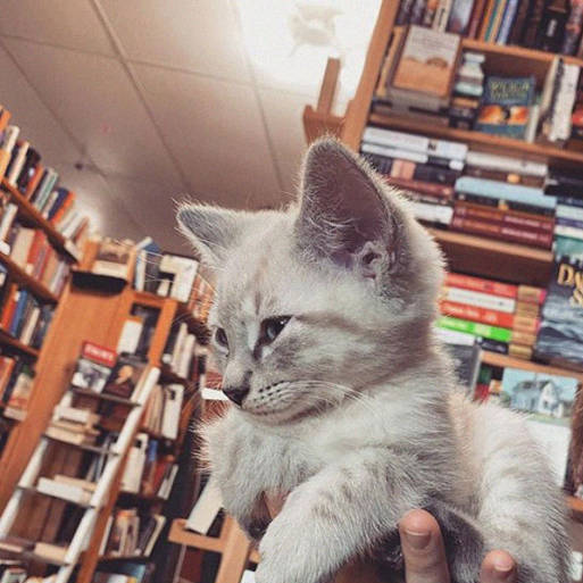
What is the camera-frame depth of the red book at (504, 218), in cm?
205.3
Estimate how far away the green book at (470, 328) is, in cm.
202.9
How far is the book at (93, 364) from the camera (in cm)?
360.0
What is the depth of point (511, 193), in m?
2.102
